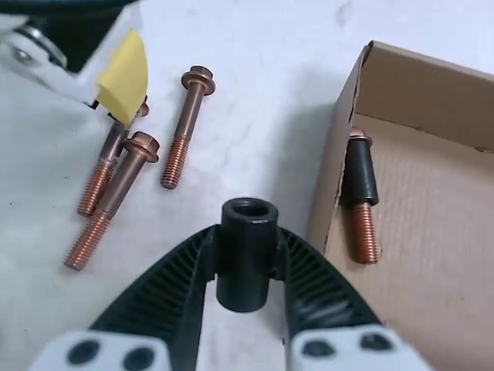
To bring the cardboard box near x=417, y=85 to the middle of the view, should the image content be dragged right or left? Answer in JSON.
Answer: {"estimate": "left"}
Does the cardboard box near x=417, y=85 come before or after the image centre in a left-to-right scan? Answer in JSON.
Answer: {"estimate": "after"}
